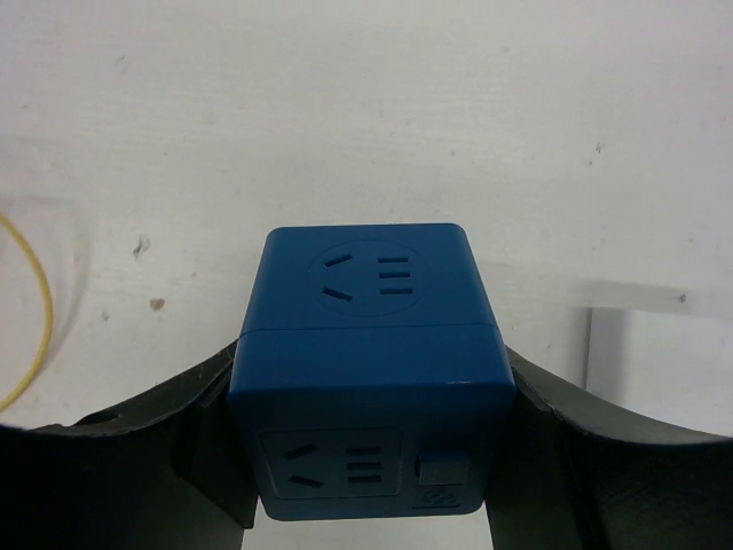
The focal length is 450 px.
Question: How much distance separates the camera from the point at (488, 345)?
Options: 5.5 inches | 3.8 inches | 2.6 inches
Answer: 3.8 inches

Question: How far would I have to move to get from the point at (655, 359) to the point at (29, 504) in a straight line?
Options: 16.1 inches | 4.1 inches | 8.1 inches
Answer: 8.1 inches

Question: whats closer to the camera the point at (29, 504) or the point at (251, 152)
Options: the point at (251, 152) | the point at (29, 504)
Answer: the point at (29, 504)

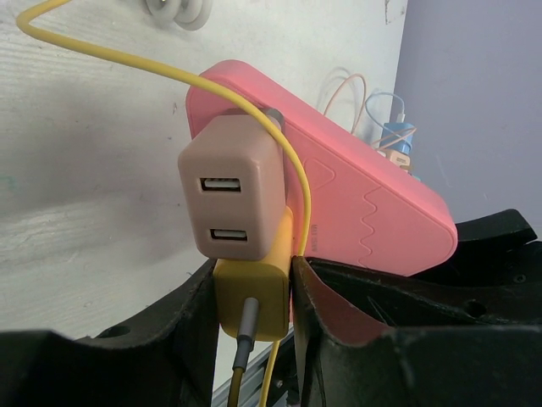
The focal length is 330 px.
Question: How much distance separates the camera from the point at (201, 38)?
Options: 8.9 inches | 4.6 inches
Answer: 8.9 inches

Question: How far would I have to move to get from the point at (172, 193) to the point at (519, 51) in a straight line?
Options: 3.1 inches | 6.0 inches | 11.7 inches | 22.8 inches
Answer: 22.8 inches

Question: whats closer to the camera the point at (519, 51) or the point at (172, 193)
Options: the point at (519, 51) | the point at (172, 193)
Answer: the point at (172, 193)

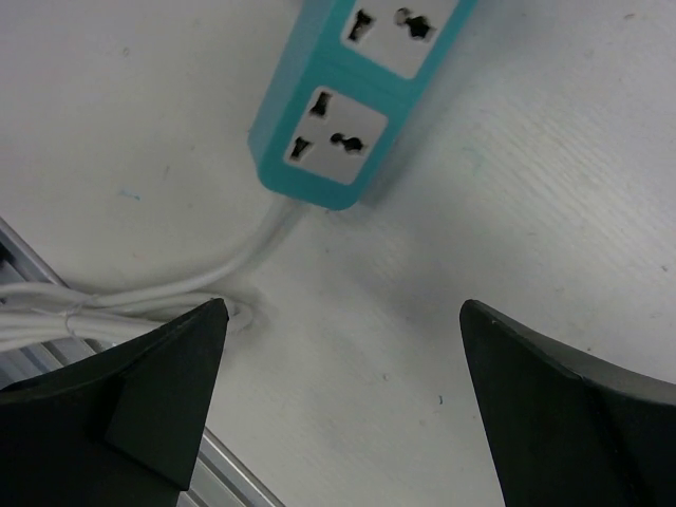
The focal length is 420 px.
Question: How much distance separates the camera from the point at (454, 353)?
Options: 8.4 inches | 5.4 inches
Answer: 8.4 inches

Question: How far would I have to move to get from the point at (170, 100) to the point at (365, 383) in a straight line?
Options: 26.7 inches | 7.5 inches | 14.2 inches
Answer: 7.5 inches

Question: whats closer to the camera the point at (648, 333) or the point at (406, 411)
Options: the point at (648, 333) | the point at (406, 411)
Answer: the point at (648, 333)

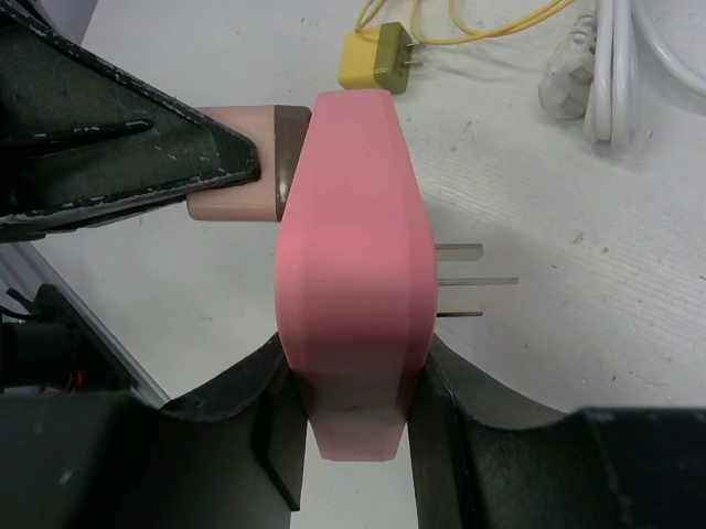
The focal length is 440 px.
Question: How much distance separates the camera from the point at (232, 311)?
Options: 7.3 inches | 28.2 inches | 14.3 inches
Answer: 14.3 inches

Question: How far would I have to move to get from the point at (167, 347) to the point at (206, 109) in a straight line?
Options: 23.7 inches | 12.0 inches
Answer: 12.0 inches

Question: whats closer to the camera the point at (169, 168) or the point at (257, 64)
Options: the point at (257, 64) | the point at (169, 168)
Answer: the point at (169, 168)

